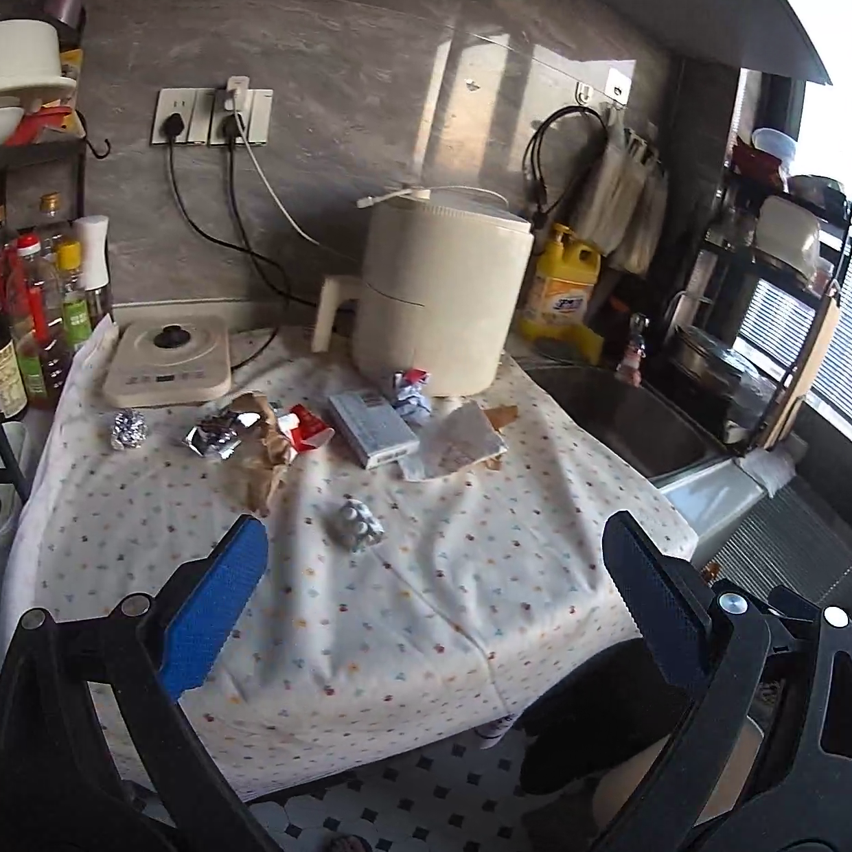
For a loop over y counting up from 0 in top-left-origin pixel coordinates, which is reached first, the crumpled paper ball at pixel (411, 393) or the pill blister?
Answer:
the crumpled paper ball
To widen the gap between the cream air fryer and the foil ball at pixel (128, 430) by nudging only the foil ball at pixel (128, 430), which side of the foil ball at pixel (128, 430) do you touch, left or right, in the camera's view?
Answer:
right
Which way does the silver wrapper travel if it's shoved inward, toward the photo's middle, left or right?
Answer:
right
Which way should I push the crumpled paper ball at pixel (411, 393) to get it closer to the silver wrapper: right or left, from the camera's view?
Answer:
left
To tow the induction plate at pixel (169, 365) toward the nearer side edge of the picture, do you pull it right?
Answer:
no
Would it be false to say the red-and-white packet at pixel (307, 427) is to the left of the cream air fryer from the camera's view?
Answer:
no
